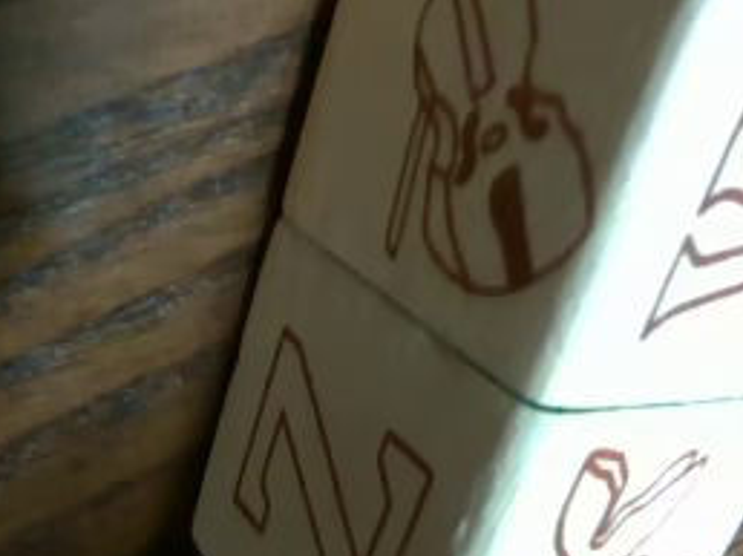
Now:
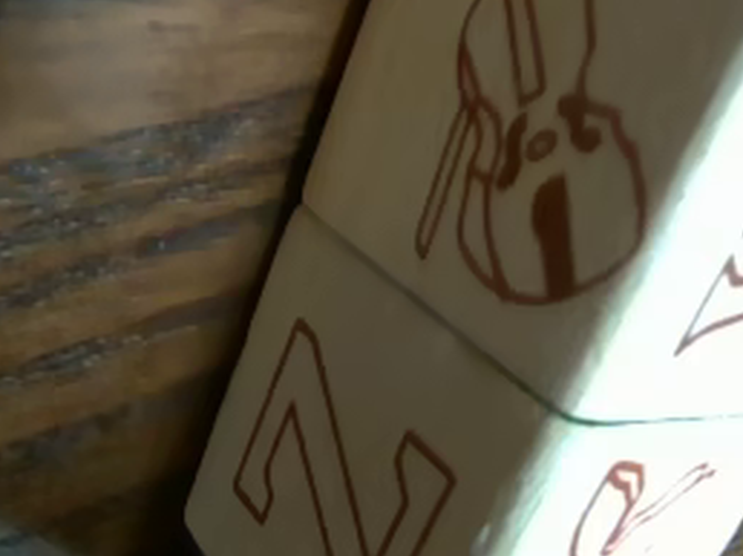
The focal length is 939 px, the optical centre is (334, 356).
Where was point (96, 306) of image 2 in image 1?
[162, 254]
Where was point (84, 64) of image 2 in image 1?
[118, 14]
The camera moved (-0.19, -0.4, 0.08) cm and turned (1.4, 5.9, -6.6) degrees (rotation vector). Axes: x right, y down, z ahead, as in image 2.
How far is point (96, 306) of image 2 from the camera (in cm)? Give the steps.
Same point in image 1: (162, 254)
Lens distortion: small
Without the rotation = (162, 254) rotated by (-1.4, -5.9, 6.6) degrees = (73, 250)
Disparity in y = 250 − 306 = -56 px
Pixels from centre = 250 − 356 = -106 px
Depth = (focal length × move down − pixels from centre × move ahead) / disparity = (939 × (-0.4) − (-106) × 0.08) / (-56) = (-375.6 − (-8.48)) / (-56) = -367.12 / (-56) = 6.6 cm
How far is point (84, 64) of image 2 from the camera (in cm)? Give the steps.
Same point in image 1: (118, 14)
Lens distortion: small
Without the rotation = (118, 14) rotated by (-1.4, -5.9, 6.6) degrees = (57, 2)
Disparity in y = 2 − 64 = -62 px
Pixels from centre = 2 − 356 = -354 px
Depth = (focal length × move down − pixels from centre × move ahead) / disparity = (939 × (-0.4) − (-354) × 0.08) / (-62) = (-375.6 − (-28.32)) / (-62) = -347.28 / (-62) = 5.6 cm
